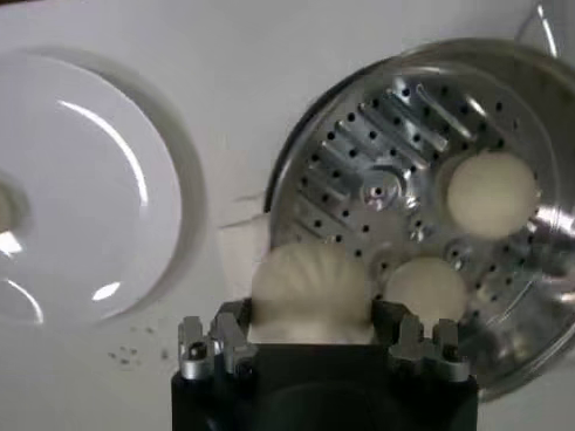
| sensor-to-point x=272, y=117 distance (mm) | 469 |
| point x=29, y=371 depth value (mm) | 527 |
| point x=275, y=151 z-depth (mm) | 480 |
